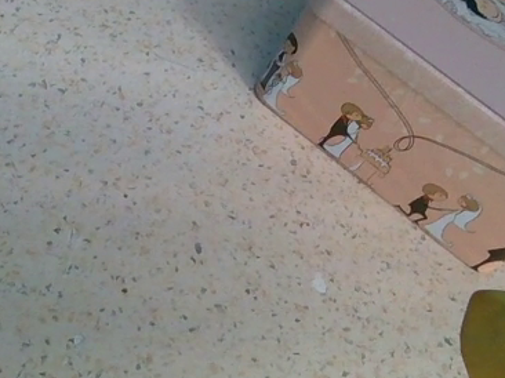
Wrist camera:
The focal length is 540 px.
Figure out whether the pink tin @ [449, 66] lies left or right of the hand.
Options: left | right
right
How far forward along the tool axis does the pink tin @ [449, 66] sit relative to the gripper's fingertips?
Options: 111 millimetres | 43 millimetres | 178 millimetres | 69 millimetres
178 millimetres
